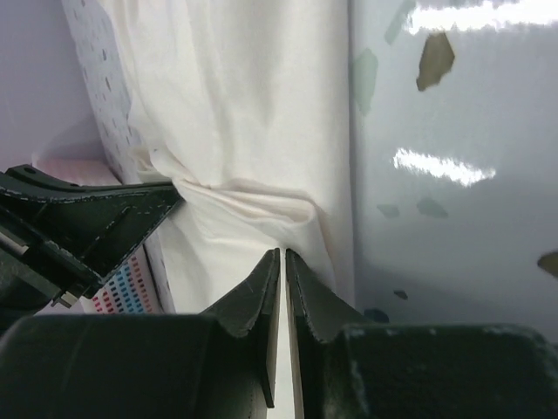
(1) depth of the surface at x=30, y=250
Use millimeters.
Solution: approximately 217 mm
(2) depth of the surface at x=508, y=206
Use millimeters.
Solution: approximately 73 mm
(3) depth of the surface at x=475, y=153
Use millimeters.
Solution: approximately 75 mm
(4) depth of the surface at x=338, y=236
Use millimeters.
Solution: approximately 116 mm
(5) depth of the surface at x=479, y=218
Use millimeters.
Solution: approximately 79 mm
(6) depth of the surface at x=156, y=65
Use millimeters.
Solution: approximately 174 mm
